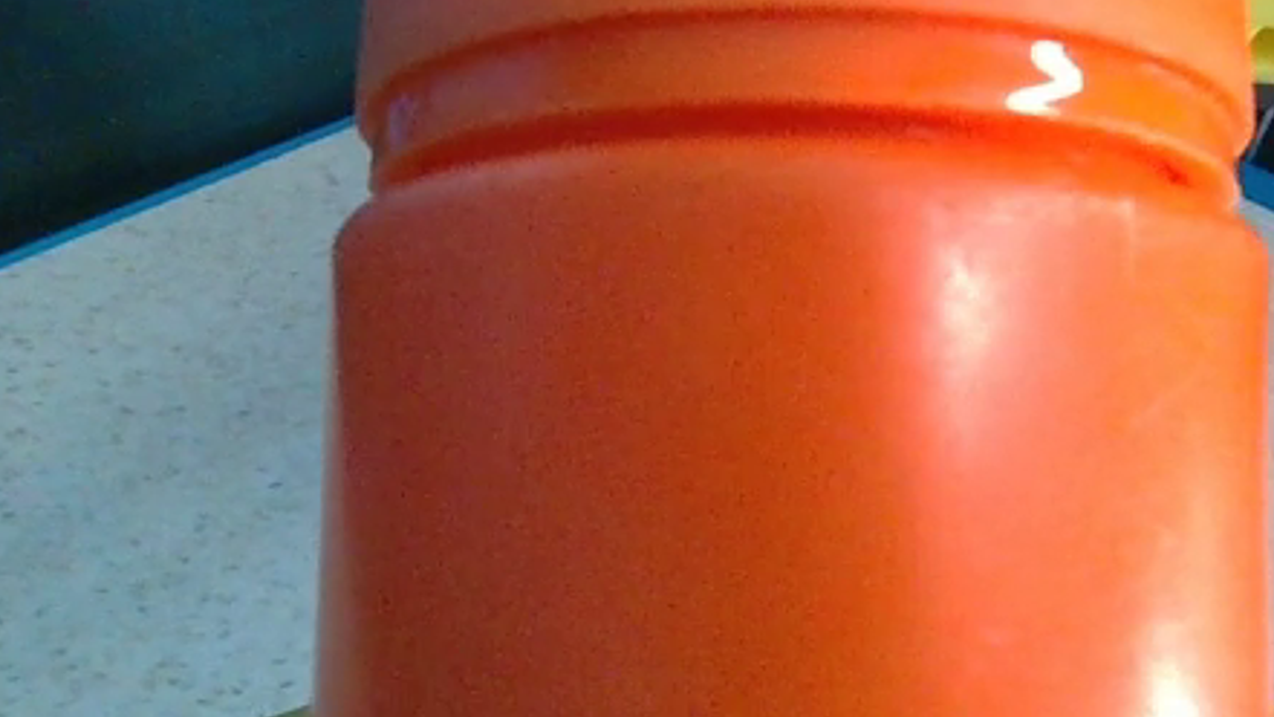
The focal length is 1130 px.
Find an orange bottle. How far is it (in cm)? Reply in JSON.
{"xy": [801, 649], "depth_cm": 4.9}
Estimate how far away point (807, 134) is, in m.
0.053
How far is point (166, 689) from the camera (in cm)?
34.7
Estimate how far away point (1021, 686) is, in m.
0.051
